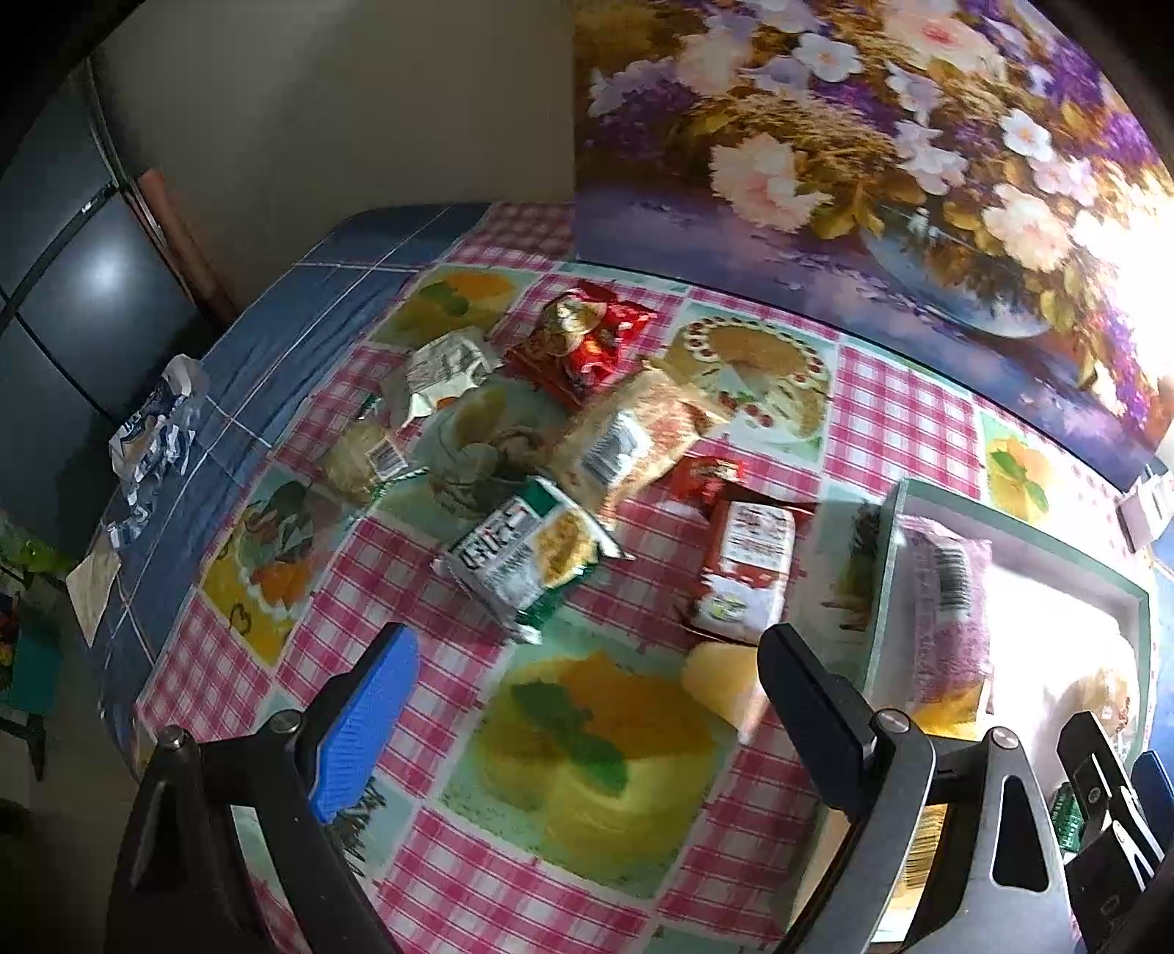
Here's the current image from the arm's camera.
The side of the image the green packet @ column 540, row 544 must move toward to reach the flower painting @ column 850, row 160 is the right.
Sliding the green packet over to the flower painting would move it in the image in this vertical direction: up.
